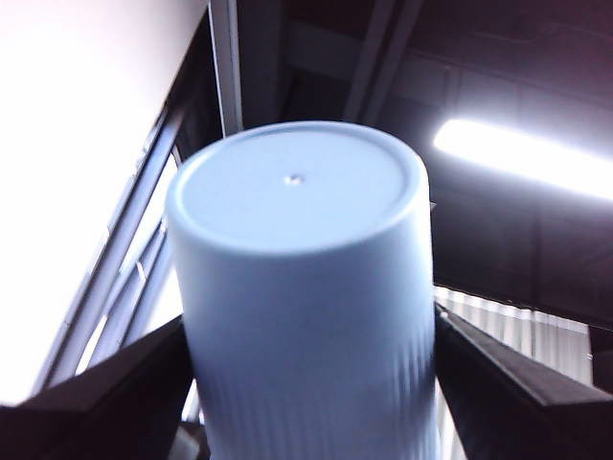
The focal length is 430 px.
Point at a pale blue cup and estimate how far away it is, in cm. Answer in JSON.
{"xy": [299, 220], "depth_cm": 8.3}
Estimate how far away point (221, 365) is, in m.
0.09
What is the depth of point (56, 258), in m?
1.36
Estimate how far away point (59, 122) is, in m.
1.25
